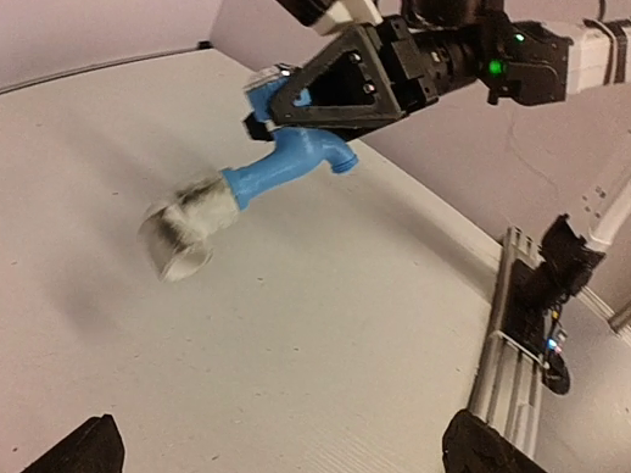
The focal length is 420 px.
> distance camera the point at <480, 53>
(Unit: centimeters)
Depth: 30cm.
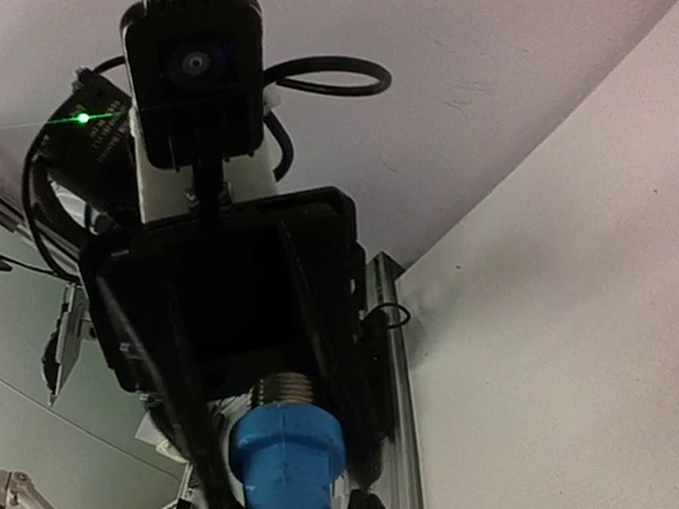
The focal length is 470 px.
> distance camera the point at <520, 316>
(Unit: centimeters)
Depth: 43cm.
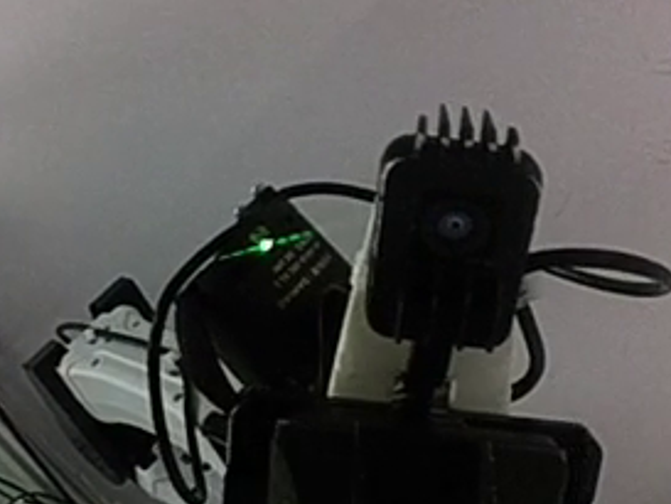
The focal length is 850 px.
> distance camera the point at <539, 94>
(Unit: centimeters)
Depth: 63cm.
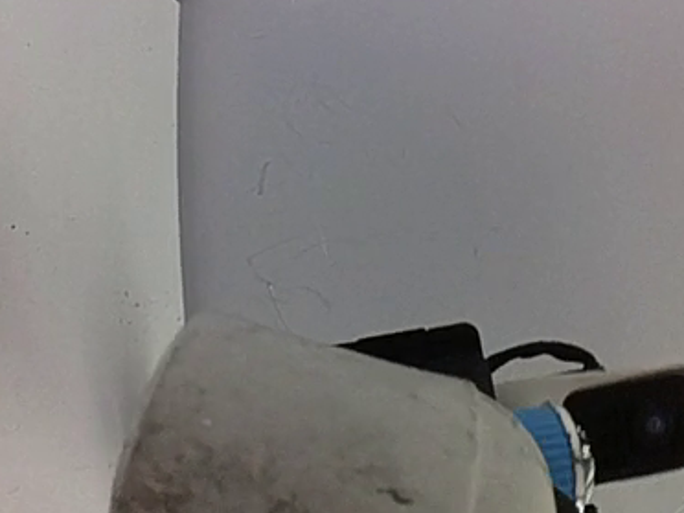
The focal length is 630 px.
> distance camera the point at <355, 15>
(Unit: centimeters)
Depth: 83cm.
